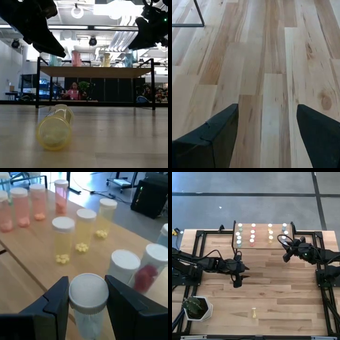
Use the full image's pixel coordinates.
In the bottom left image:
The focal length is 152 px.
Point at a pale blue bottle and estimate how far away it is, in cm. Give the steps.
Location: (87, 295)
Edge pixels: (70, 306), (105, 306)
Apparent size = 105 - 70 = 35 px
Actual size ~ 2.1 cm
Depth = focal length * actual size / apparent size = 152 * 2.1 / 35 = 9.1 cm
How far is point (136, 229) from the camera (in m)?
2.212
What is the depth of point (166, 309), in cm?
6.1
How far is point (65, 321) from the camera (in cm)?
8.3
